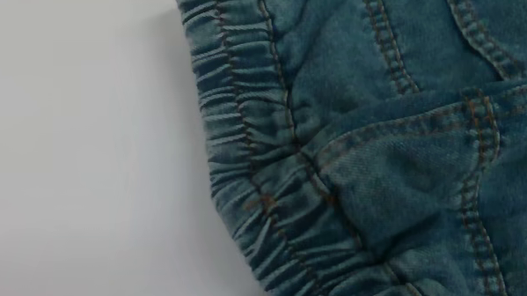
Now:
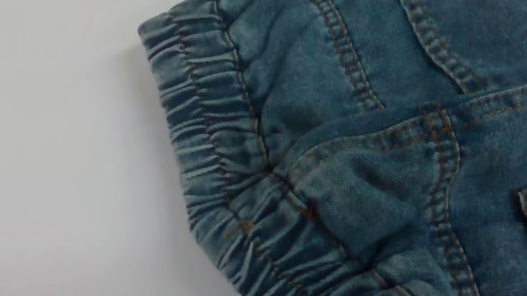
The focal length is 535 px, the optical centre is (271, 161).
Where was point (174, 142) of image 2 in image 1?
[202, 108]
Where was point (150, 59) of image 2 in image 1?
[184, 23]
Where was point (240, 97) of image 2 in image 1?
[272, 68]
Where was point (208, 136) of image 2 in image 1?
[237, 104]
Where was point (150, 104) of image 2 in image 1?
[181, 69]
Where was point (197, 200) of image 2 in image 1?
[221, 168]
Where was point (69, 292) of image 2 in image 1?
[90, 249]
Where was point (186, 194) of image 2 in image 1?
[210, 161]
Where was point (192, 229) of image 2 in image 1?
[213, 196]
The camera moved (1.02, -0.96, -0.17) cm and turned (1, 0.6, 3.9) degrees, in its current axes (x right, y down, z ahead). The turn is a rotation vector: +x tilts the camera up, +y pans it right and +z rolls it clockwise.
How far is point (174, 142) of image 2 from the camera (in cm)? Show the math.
Same point in image 1: (202, 108)
Lens distortion: small
Without the rotation = (202, 108) rotated by (-1, -0.6, -3.9) degrees = (193, 122)
Parallax in y = 122 − 142 = -20 px
Pixels from centre = 122 − 161 = -39 px
Depth = (focal length × move down − pixels from centre × move ahead) ÷ parallax = (535 × (-0.96) − (-39) × (-0.17)) ÷ (-20) = (-513.6 − 6.63) ÷ (-20) = -520.23 ÷ (-20) = 26.0 cm
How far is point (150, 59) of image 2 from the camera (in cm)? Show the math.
Same point in image 1: (184, 23)
Lens distortion: small
Without the rotation = (184, 23) rotated by (-1, -0.6, -3.9) degrees = (170, 39)
Parallax in x = 170 − 150 = 20 px
Pixels from centre = 170 − 271 = -101 px
Depth = (focal length × move right − pixels from centre × move ahead) ÷ parallax = (535 × 1.02 − (-101) × (-0.17)) ÷ 20 = (545.7 − 17.17) ÷ 20 = 528.53 ÷ 20 = 26.4 cm
